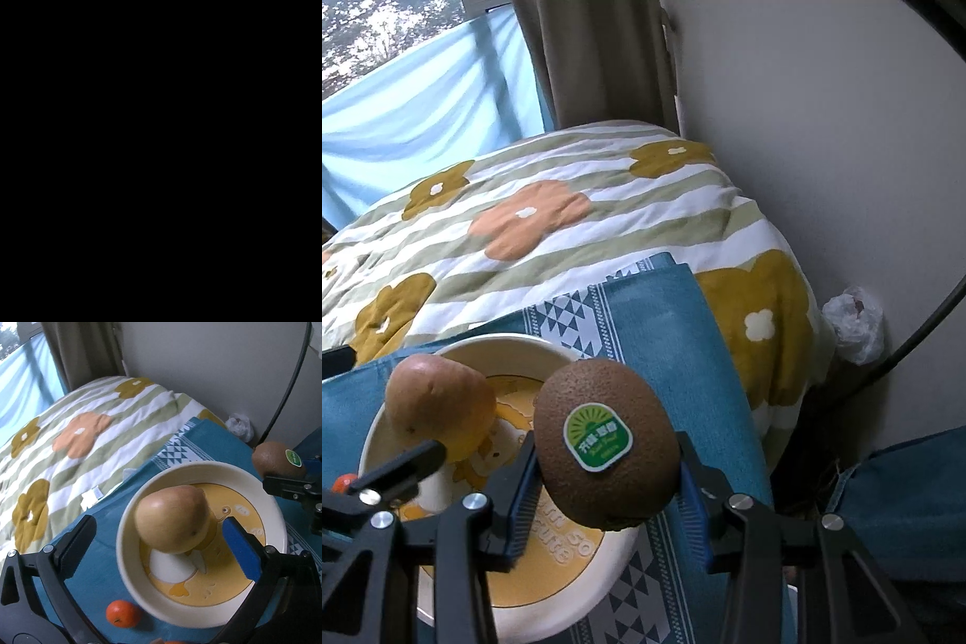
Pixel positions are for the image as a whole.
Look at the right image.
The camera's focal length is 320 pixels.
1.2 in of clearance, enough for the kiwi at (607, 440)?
no
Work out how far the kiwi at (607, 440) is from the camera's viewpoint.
The kiwi at (607, 440) sits about 9.4 cm away.
